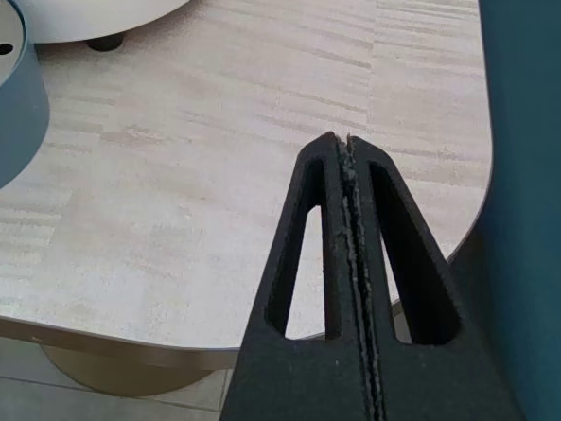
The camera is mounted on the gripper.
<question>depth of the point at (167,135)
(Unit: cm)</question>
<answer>Roughly 30.0 centimeters.</answer>
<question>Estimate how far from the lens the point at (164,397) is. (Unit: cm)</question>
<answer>The depth is 97.2 centimeters.</answer>
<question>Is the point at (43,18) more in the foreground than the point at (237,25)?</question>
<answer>yes</answer>
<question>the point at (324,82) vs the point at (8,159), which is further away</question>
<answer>My answer is the point at (324,82).</answer>
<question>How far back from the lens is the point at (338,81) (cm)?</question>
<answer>It's roughly 33.2 centimeters from the lens.</answer>
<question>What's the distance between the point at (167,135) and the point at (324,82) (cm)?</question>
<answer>Estimated: 9.1 centimeters.</answer>
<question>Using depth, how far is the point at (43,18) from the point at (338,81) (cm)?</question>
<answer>Roughly 15.6 centimeters.</answer>
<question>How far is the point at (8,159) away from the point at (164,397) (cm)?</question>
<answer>Estimated: 77.4 centimeters.</answer>
